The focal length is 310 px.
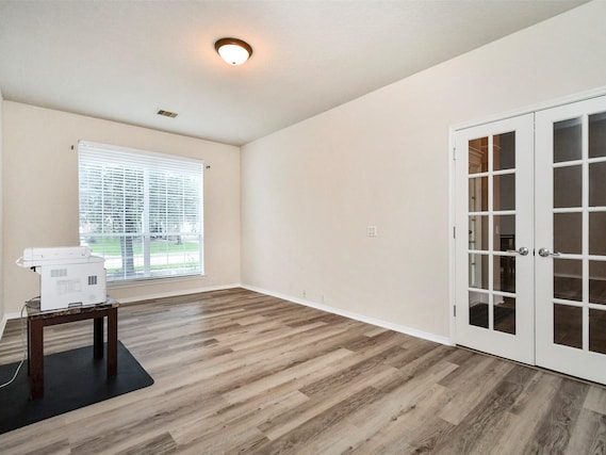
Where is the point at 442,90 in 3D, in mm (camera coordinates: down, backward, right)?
(-1416, -3161, 1441)

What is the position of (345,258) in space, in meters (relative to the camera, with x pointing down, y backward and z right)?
(0.42, -4.25, 0.59)

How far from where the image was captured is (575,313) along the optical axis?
7.78ft

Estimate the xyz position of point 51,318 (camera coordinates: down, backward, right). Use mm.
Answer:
(636, -2267, -1761)

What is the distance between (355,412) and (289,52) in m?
3.10

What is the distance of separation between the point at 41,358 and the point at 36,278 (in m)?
2.84

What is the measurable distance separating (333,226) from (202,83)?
2426mm

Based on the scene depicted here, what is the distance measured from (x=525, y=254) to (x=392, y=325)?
5.27 ft

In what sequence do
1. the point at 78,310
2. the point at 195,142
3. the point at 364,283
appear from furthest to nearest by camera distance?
the point at 195,142, the point at 364,283, the point at 78,310

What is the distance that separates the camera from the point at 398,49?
294 cm

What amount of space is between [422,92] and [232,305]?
3.90 m

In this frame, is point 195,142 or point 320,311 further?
point 195,142

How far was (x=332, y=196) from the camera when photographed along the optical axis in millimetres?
4435

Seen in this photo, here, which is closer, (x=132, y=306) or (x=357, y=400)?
(x=357, y=400)

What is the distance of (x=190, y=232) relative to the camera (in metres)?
5.90

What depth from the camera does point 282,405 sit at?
2.12m

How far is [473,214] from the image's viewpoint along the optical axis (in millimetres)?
2951

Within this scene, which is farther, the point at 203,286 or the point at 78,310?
the point at 203,286

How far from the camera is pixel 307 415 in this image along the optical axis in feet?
6.57

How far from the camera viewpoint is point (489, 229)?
9.36 feet

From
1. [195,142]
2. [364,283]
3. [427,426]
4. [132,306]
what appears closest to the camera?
[427,426]

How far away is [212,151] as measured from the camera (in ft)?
20.2

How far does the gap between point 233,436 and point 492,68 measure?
3558 mm
